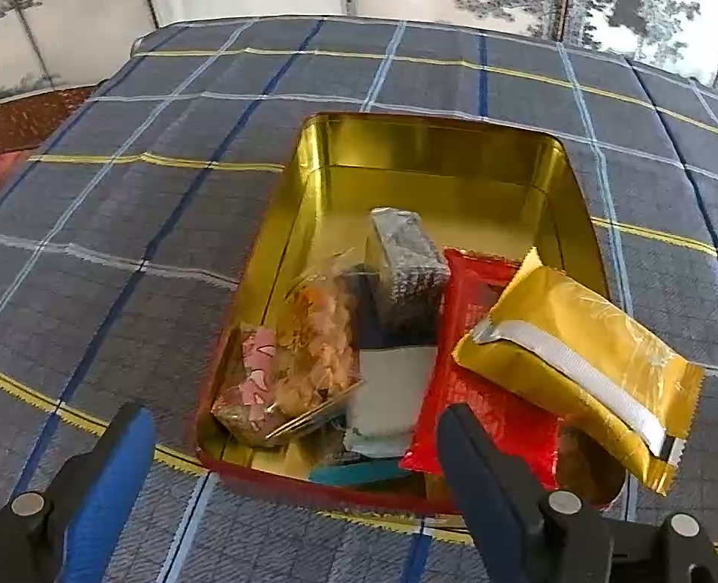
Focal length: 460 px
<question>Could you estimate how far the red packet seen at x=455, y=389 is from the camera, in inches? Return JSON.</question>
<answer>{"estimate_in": 7}</answer>
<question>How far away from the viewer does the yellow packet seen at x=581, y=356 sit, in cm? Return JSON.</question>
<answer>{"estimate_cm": 15}</answer>
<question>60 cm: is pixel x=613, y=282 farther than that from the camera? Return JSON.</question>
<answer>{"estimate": false}</answer>
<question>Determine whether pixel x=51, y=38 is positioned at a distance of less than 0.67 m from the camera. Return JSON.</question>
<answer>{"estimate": false}</answer>
